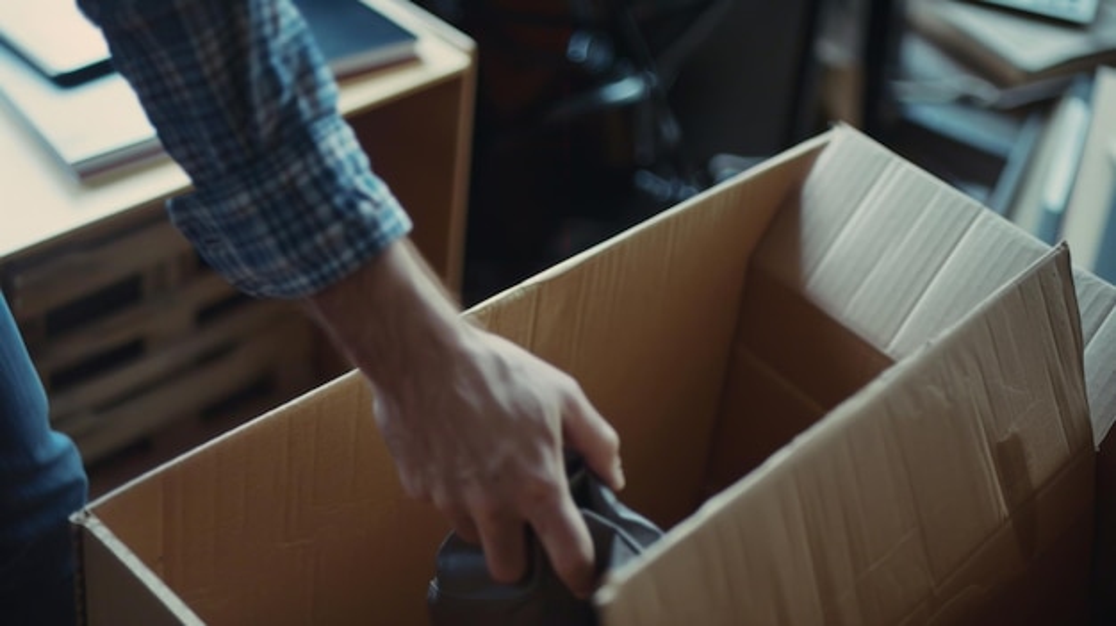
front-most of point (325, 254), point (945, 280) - Point (325, 254)
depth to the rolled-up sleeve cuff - 122 cm
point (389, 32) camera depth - 179 cm
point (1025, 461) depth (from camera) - 137 cm
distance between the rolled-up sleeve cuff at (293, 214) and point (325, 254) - 3 cm
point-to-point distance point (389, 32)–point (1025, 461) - 72 cm
